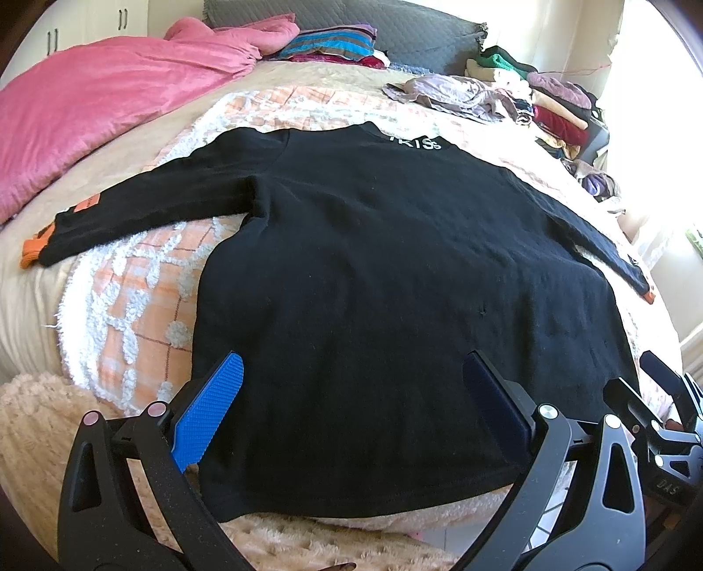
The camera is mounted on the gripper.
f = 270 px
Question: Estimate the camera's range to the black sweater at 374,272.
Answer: The black sweater at 374,272 sits about 17.8 cm away.

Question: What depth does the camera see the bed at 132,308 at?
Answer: Maybe 15.2 cm.

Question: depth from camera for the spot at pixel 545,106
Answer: Somewhere near 113.4 cm.

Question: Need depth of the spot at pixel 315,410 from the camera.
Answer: It's roughly 13.5 cm from the lens.

